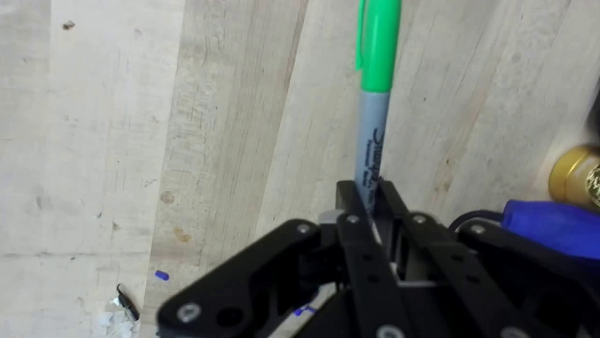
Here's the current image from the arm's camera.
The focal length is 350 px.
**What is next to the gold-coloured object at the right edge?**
A blue object

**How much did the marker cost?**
Can't tell from the photo

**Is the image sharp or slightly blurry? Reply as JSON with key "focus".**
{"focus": "slightly blurry"}

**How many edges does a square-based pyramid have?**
A square-based pyramid has eight edges.

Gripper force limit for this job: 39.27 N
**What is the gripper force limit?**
39.27 N

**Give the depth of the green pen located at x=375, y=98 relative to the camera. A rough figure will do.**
I'd say 152mm.

